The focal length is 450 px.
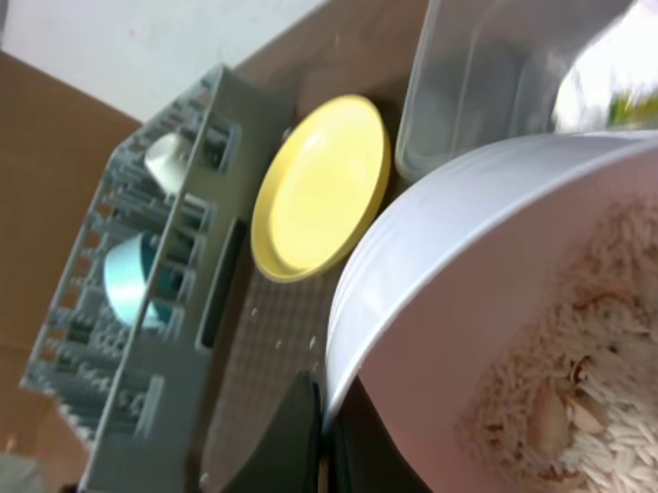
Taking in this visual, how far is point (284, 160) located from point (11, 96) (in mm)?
831

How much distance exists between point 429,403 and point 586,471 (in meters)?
0.05

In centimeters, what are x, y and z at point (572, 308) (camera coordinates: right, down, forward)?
(7.6, 1.9, 14.0)

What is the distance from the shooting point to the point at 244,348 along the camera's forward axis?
0.45 m

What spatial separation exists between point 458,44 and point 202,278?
1.101ft

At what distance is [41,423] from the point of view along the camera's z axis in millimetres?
945

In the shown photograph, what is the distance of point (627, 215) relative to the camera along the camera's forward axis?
12.3 cm

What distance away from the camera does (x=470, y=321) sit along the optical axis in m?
0.14

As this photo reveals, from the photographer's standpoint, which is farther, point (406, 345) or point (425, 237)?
point (406, 345)

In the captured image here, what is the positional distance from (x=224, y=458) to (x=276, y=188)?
0.898ft

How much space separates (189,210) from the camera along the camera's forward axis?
0.46 metres

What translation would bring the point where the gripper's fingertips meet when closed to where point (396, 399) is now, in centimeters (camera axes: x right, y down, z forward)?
(2.3, 1.0, 3.6)

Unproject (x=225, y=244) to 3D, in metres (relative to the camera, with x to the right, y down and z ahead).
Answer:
(-0.113, -0.002, 0.482)

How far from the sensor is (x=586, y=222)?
0.13 m

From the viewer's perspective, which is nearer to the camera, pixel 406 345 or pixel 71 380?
pixel 406 345

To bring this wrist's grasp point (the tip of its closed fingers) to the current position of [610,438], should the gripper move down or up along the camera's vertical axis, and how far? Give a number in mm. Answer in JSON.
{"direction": "down", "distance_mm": 24}

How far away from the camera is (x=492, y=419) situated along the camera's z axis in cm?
14.3

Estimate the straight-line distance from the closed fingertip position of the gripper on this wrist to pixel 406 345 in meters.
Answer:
0.04

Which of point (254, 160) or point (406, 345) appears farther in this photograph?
point (254, 160)

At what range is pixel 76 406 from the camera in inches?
22.91

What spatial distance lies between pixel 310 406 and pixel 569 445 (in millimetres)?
106

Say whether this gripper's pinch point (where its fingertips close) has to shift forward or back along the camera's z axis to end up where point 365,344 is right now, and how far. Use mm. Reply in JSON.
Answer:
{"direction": "back", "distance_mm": 20}

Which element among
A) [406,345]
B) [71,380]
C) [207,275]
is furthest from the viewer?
[71,380]

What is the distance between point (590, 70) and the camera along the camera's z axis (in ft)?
0.72

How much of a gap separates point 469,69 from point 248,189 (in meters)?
0.32

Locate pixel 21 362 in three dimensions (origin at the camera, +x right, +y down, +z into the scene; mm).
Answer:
(-659, 248, 929)

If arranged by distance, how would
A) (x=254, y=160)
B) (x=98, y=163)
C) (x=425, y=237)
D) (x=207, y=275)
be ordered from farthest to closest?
(x=98, y=163)
(x=254, y=160)
(x=207, y=275)
(x=425, y=237)
